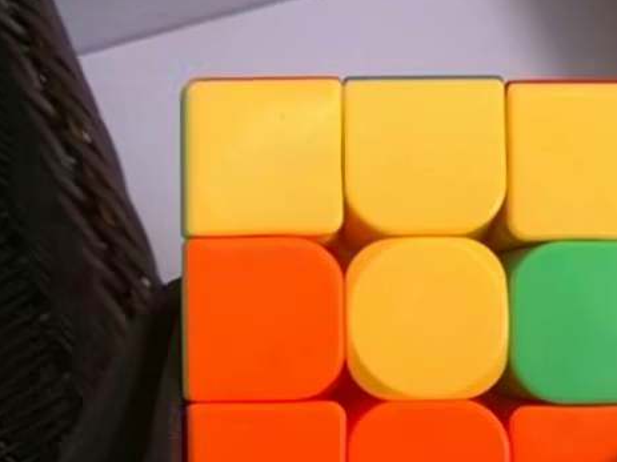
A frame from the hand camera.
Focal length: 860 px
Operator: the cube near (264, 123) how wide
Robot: 1.9cm.
